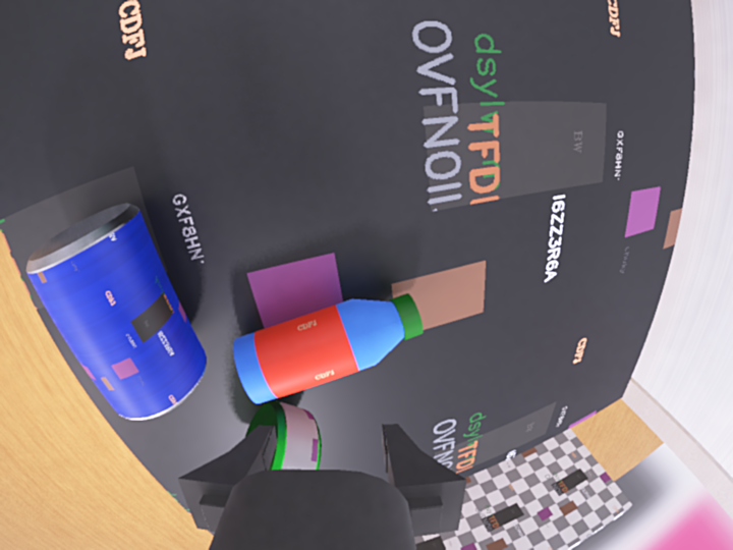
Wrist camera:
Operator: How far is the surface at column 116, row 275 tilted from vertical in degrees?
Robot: 45
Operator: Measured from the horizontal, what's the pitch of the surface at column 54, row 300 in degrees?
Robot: 17
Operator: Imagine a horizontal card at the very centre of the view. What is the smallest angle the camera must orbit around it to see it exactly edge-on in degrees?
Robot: 59
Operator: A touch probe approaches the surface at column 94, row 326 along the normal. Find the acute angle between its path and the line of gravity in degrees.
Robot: 8
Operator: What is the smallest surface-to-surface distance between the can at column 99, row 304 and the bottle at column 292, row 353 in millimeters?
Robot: 18
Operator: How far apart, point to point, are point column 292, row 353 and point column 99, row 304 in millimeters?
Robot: 117
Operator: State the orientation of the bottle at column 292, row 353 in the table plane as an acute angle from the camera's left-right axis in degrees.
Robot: 13
